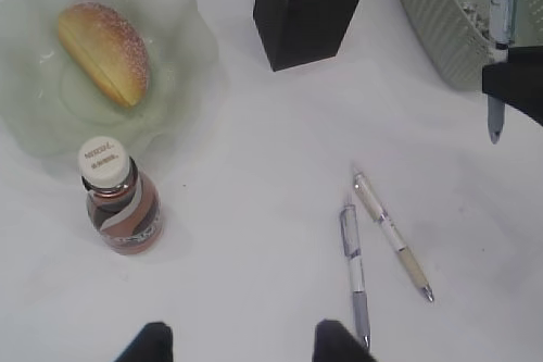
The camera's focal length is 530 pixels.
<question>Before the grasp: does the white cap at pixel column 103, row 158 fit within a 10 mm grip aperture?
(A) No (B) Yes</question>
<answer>A</answer>
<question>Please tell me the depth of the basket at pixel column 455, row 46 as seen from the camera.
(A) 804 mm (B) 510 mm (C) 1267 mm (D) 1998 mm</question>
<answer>B</answer>
